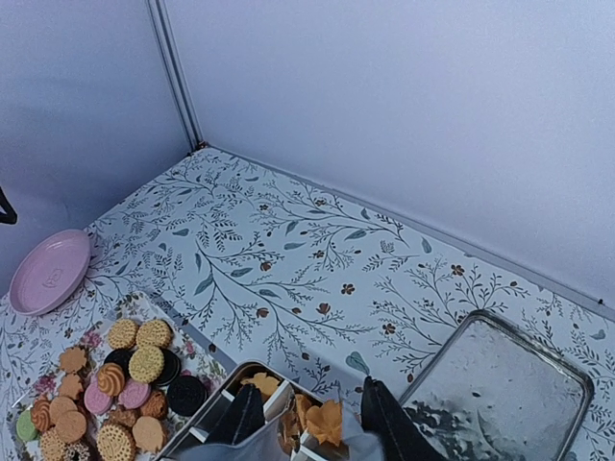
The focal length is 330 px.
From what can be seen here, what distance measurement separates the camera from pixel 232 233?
19.50 inches

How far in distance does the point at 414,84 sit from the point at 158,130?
1.929 feet

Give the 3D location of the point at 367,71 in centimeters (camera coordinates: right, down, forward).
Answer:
(7.6, -20.2, 38.4)

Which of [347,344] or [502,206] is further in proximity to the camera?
[502,206]

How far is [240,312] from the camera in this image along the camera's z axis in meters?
0.388

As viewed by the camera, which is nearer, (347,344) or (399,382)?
(399,382)

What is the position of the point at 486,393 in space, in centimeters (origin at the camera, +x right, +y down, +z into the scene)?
(18.1, 16.7, 27.1)

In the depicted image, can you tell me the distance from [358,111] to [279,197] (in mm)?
198

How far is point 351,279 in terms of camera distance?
40.5cm

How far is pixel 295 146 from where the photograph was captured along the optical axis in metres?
0.565

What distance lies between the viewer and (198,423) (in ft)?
0.806

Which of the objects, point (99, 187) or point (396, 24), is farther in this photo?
point (99, 187)

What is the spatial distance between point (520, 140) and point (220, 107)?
1.839ft

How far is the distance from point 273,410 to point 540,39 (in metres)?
0.428

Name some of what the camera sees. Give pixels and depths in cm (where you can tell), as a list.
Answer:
- leaf-shaped cookie (324,419)
- metal lid (500,384): 27.4 cm

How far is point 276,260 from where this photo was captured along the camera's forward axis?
445 millimetres

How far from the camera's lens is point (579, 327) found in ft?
0.967

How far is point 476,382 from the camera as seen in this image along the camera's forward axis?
11.12 inches
